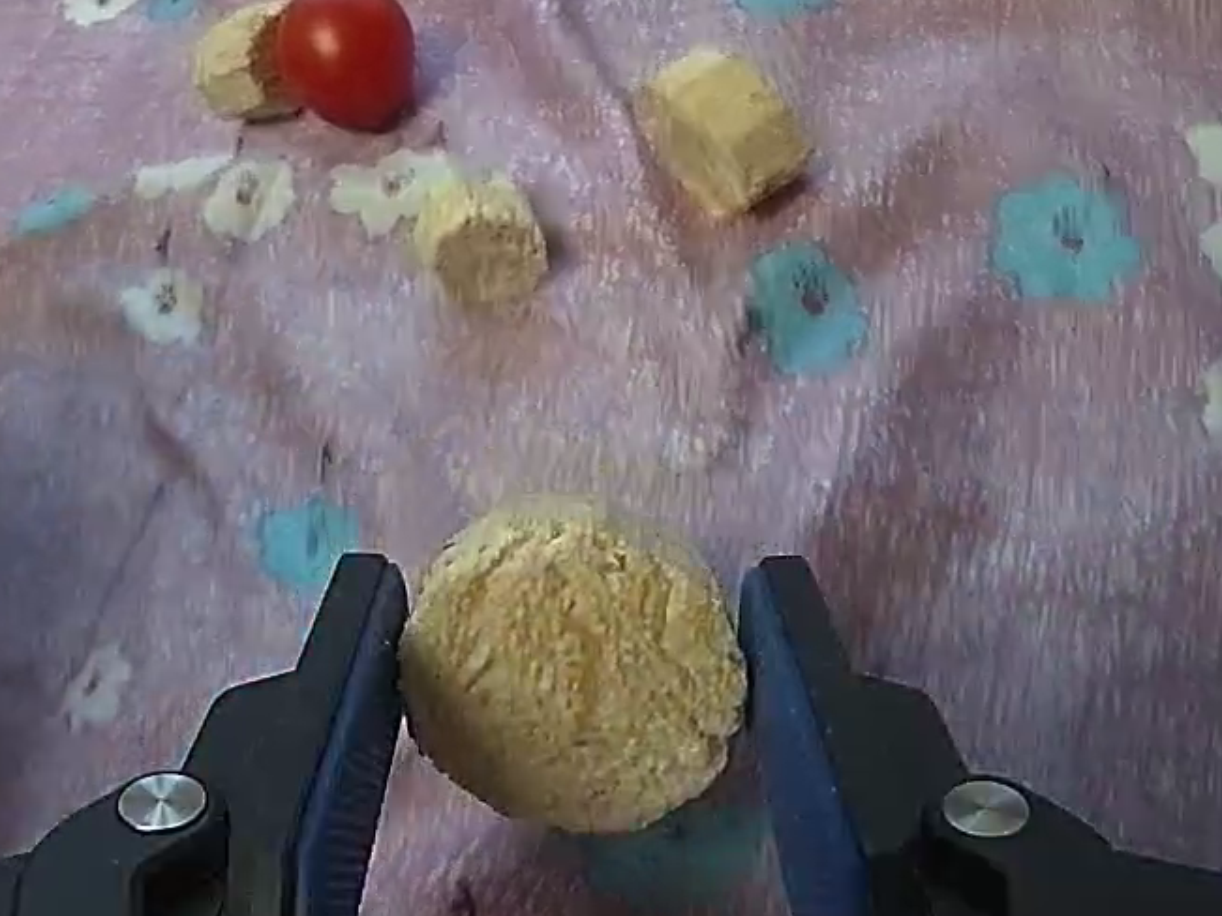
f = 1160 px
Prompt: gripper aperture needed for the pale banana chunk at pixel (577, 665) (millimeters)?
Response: Close to 34 millimeters.

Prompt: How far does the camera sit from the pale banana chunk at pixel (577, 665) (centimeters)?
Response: Estimated at 10.3 centimeters.

